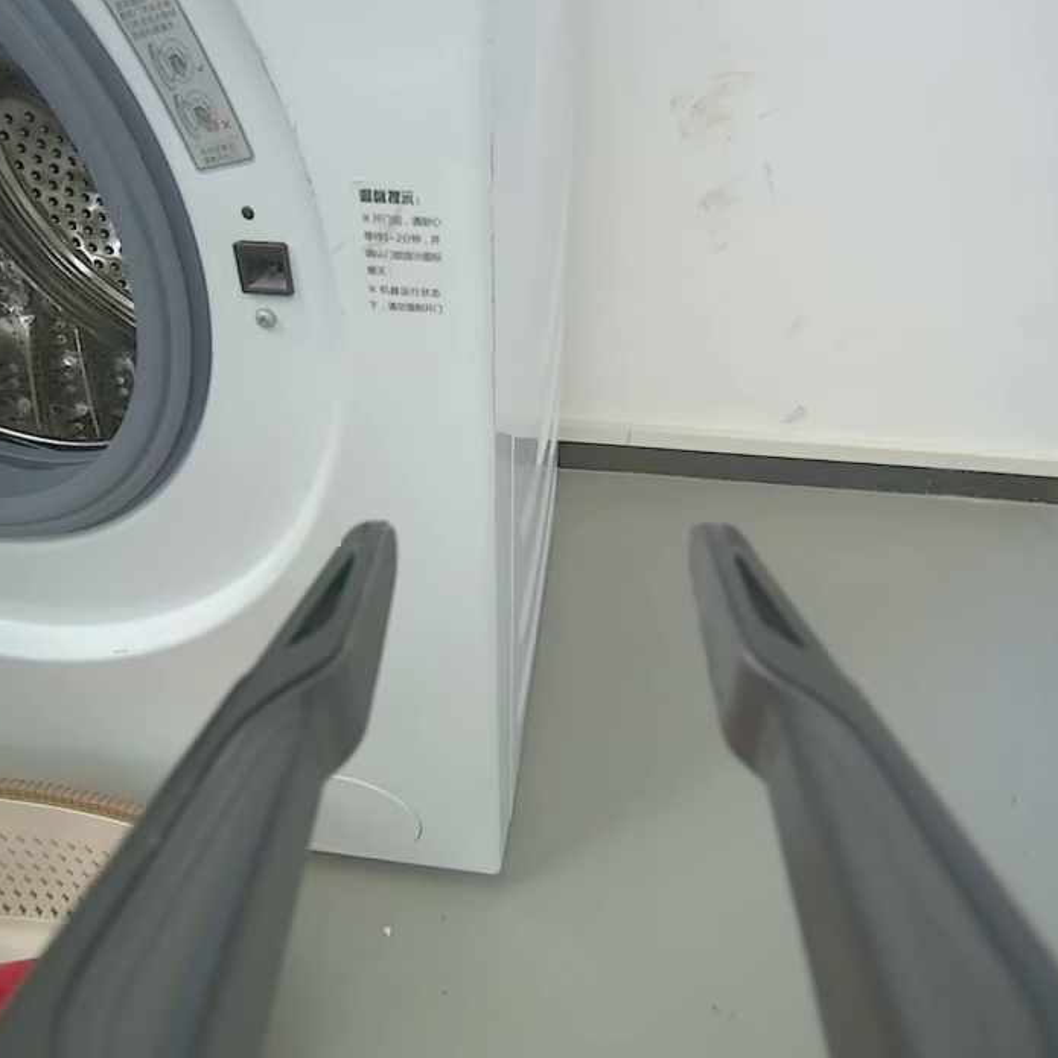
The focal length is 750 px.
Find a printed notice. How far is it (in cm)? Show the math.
Location: (404, 276)
Edges: (398, 188), (398, 312)
Span in the image = 312 − 188 = 124 px
Physical span ≈ 4.7 cm
Distance from the camera = focal length × physical span ÷ span in the image = 750 × 4.7 ÷ 124 = 28.4 cm
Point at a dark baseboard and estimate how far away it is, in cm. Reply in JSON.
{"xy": [579, 454], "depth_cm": 104.1}
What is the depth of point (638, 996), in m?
0.522
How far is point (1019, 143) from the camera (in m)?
0.747
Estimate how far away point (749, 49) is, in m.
0.733
